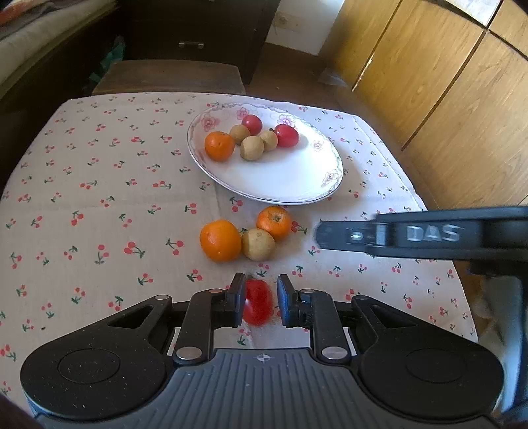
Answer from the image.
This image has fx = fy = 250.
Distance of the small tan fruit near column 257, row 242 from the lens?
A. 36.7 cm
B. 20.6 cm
B.
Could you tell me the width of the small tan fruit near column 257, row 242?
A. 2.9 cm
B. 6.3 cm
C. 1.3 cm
A.
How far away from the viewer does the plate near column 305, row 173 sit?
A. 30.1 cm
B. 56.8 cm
A.
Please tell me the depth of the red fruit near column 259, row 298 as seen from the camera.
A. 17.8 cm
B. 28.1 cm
A.
